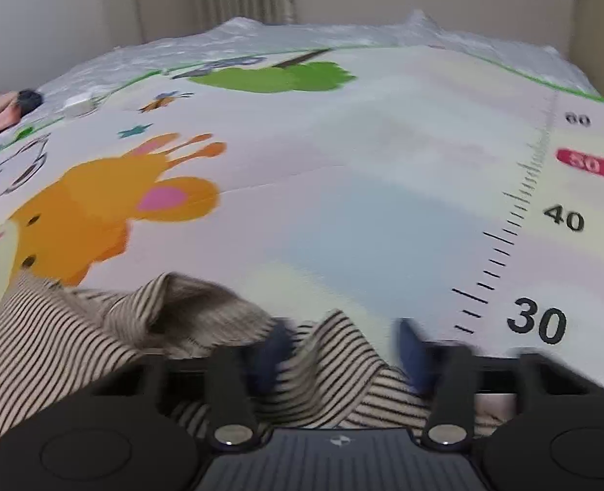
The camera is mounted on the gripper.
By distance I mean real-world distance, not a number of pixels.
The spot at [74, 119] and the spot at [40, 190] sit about 261 mm from each other.
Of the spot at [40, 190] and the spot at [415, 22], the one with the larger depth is the spot at [415, 22].
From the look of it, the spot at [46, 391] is 104 mm from the camera.
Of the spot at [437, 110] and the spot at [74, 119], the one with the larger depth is the spot at [74, 119].
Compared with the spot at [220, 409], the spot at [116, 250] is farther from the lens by 148 mm.
